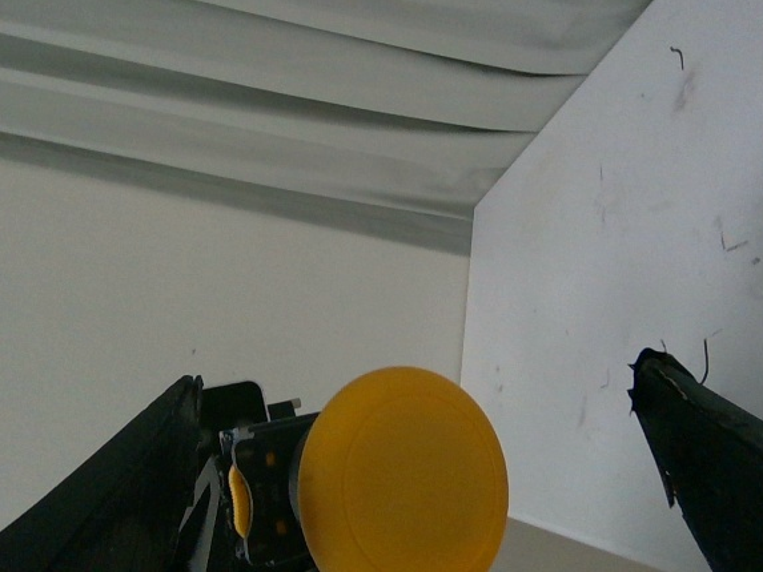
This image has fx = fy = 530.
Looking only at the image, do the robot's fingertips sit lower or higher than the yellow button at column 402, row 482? In the image, the robot's fingertips appear higher than the yellow button at column 402, row 482.
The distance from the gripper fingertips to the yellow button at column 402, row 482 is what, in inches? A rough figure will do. About 1 inch.
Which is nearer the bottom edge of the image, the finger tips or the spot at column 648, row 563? The spot at column 648, row 563 is closer to the bottom edge than the finger tips.
